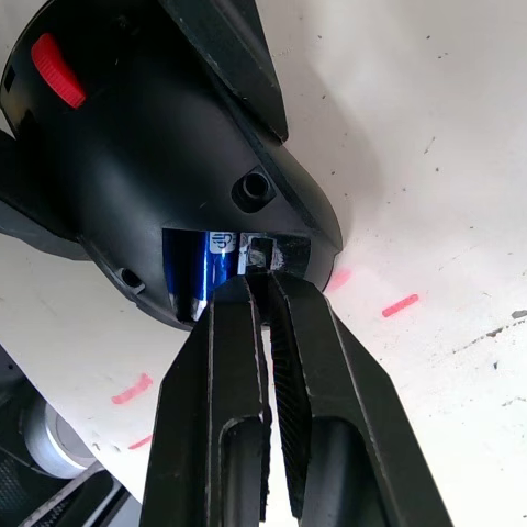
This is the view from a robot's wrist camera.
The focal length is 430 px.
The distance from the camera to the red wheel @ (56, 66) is 10.3 centimeters.
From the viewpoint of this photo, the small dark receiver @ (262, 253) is 11.4 centimeters away.
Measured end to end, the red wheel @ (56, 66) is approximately 1.9 centimeters.
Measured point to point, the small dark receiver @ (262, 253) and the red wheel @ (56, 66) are 6.9 centimeters apart.
